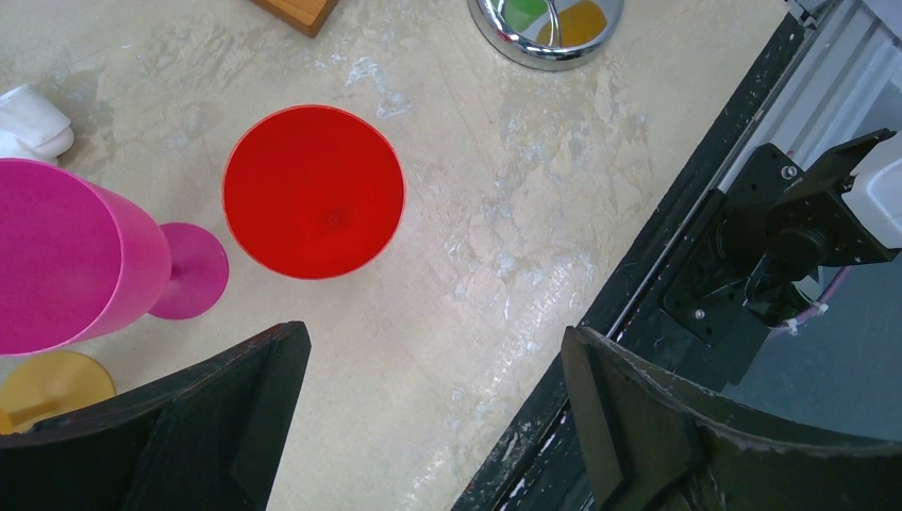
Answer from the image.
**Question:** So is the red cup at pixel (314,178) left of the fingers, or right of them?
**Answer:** That's left.

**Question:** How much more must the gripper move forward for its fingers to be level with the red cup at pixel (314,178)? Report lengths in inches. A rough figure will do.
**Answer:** 6 inches more.

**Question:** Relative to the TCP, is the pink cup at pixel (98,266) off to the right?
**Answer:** no

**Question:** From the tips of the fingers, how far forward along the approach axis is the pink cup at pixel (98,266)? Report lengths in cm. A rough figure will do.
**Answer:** 10 centimeters forward.

